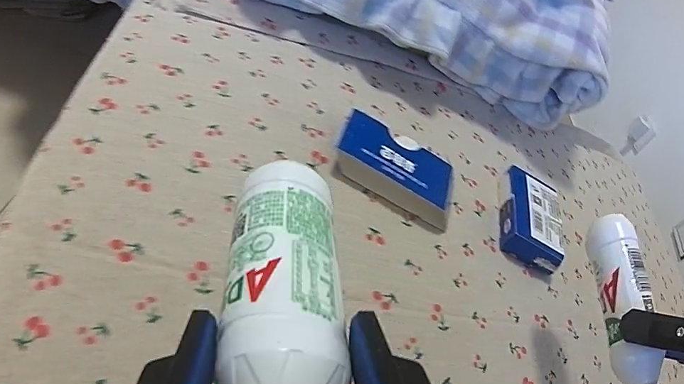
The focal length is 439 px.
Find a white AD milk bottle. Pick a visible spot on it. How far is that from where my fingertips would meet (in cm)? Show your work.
Where the fingertips would meet: pixel (282, 329), depth ≈ 13.1 cm
White AD milk bottle: pixel (282, 280), depth ≈ 11.8 cm
Forward = object depth - fingertip depth = 11.8 - 13.1 = -1.3 cm
Right of the fingertips ≈ 0.0 cm
Down from the fingertips ≈ -1.7 cm
Distance = sqrt(forward^2 + right^2 + down^2) = sqrt((-1.3)^2 + 0.0^2 + (-1.7)^2) = 2.1 cm
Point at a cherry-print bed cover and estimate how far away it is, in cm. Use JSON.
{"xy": [130, 280], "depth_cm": 20.6}
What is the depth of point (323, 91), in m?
0.36
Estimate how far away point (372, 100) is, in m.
0.37
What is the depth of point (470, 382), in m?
0.24
